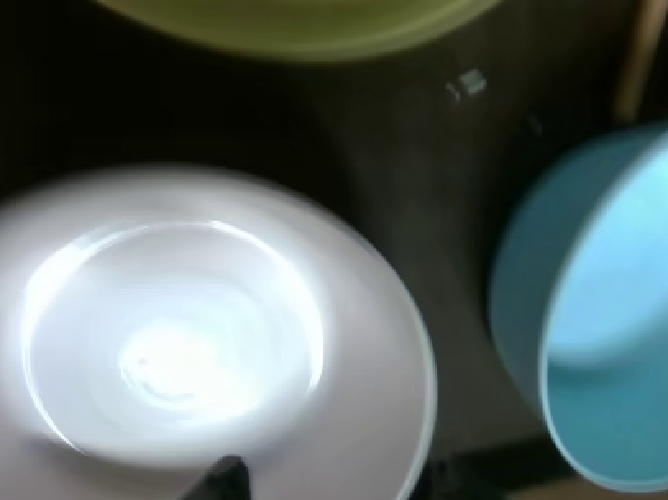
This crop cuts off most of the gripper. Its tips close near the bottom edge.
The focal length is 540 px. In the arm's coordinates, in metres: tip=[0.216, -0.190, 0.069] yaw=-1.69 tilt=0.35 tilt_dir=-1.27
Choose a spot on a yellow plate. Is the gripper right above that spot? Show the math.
Yellow plate: pixel (283, 30)
Going straight down, the gripper lands at: (256, 339)
Offset right in the picture ≈ 0.009 m
Offset up in the picture ≈ 0.083 m
Picture right, in the arm's axes = (cos(yaw), sin(yaw)) = (cos(-1.69), sin(-1.69)) = (-0.119, -0.993)
Picture up, in the arm's axes = (-sin(yaw), cos(yaw)) = (0.993, -0.119)
Move = offset right · picture right + offset up · picture up = 0.009 · (-0.119, -0.993) + 0.083 · (0.993, -0.119) = (0.081, -0.019) m
New position = tip + move = (0.216, -0.190) + (0.081, -0.019) = (0.297, -0.209) m
Length of the move = √(0.081² + (-0.019)²) = 0.083 m
Lined up (within 0.02 m)? 0.083 ≥ 0.02, so no
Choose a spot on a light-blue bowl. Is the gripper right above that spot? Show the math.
Light-blue bowl: pixel (665, 359)
Going straight down, the gripper lands at: (256, 339)
Offset right in the picture ≈ 0.158 m
Offset up in the picture ≈ -0.025 m
Picture right, in the arm's axes = (cos(yaw), sin(yaw)) = (cos(-1.69), sin(-1.69)) = (-0.119, -0.993)
Picture up, in the arm's axes = (-sin(yaw), cos(yaw)) = (0.993, -0.119)
Move = offset right · picture right + offset up · picture up = 0.158 · (-0.119, -0.993) + (-0.025) · (0.993, -0.119) = (-0.044, -0.154) m
New position = tip + move = (0.216, -0.190) + (-0.044, -0.154) = (0.172, -0.344) m
Length of the move = √((-0.044)² + (-0.154)²) = 0.160 m
Lined up (within 0.02 m)? 0.160 ≥ 0.02, so no
